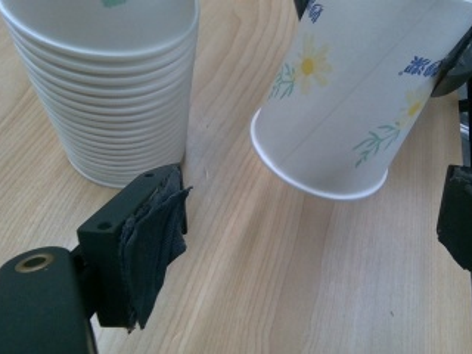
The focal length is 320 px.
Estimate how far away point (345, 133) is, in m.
0.116
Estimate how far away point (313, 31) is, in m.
0.107
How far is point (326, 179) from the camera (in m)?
0.128
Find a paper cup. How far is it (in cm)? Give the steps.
Location: (354, 81)
Edge pixels: (294, 41), (420, 112)
Size in pixels = sqrt((420 - 294)**2 + (112 - 41)**2) = 145 px
Actual size ~ 5.2 cm
Distance from the camera = focal length * actual size / size in pixels = 320 * 5.2 / 145 = 11.5 cm
